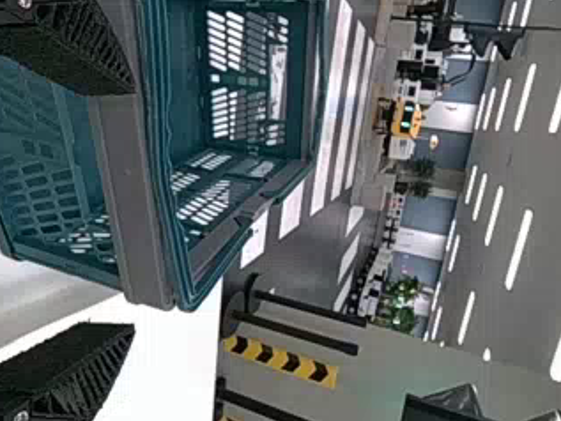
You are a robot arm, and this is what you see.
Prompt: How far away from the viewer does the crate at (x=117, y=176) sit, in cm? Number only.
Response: 21.0

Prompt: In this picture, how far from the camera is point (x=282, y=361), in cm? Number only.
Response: 251.7

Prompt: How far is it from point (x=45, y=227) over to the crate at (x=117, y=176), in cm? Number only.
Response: 10.7

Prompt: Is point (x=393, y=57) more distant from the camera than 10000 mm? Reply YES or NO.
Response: NO

